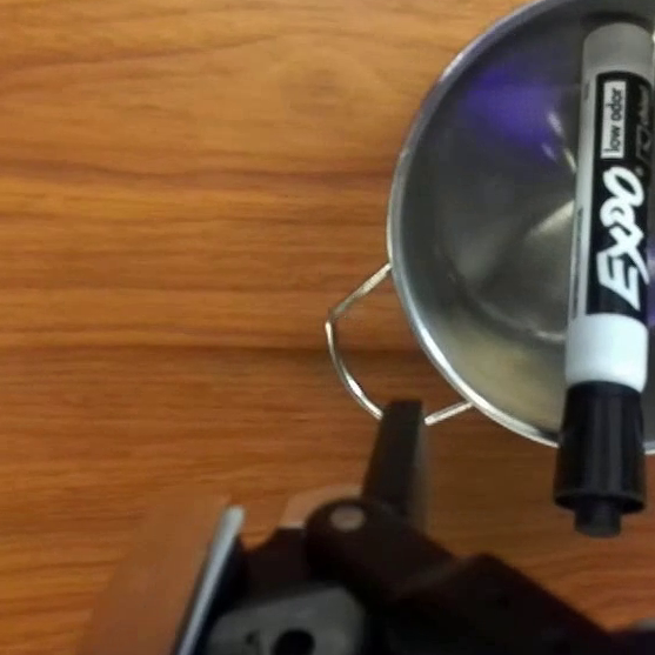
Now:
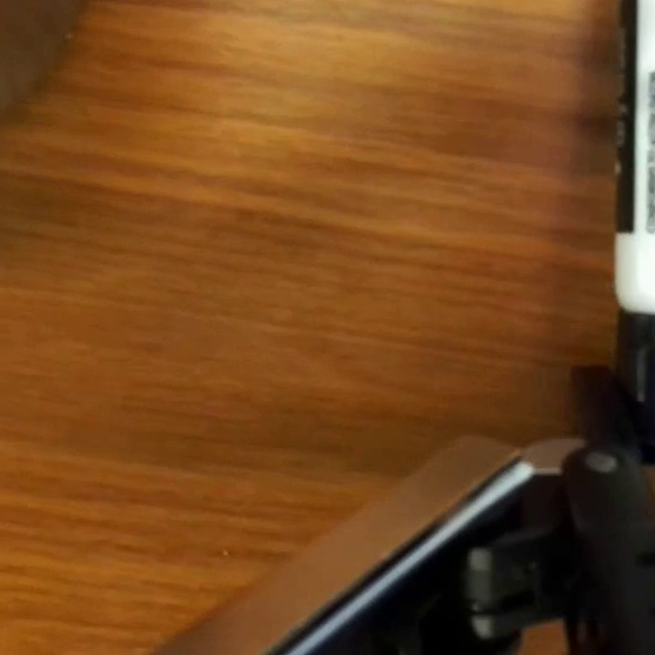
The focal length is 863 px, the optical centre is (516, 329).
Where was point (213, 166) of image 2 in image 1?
out of view
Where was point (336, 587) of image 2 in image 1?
on the gripper
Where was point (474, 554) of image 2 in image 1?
on the gripper
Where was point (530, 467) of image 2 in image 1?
on the gripper
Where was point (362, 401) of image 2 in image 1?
out of view
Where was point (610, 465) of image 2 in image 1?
on the gripper
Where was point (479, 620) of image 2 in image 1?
on the gripper
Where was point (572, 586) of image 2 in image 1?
on the gripper
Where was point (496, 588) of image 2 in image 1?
on the gripper
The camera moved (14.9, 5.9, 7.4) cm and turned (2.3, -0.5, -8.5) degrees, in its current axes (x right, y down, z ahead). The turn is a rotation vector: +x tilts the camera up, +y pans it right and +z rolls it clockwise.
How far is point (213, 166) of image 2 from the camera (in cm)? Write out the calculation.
In image 1: out of view, so can't triangulate
Depth by eye ~ 17.8 cm
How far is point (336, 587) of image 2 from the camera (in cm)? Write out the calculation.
In image 1: it moves with the camera, so can't triangulate
Depth by eye ~ 10.0 cm
